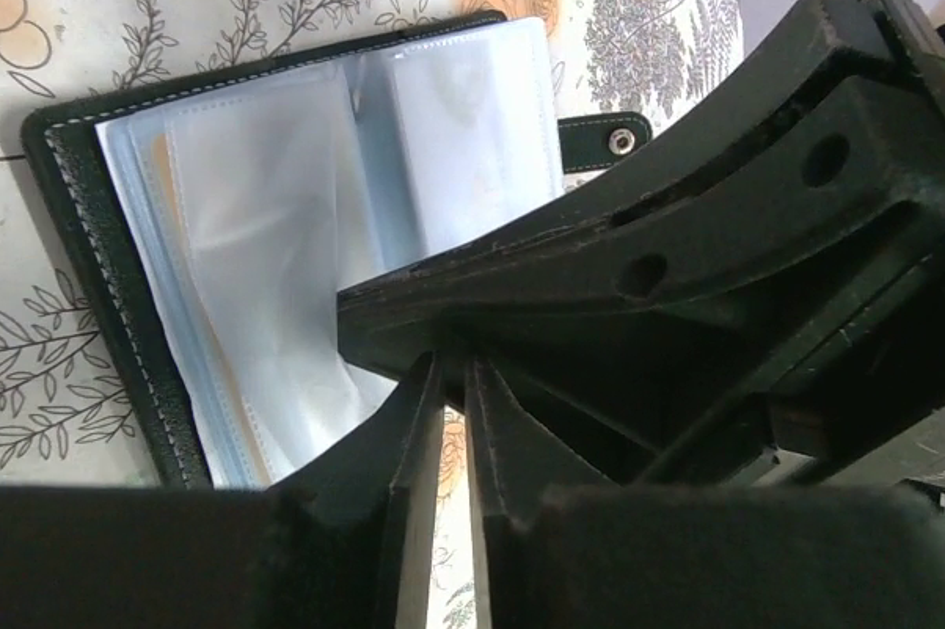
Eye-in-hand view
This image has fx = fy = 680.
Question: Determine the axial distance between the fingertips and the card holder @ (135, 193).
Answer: 0.4 in

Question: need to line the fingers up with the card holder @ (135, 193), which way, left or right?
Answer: Left

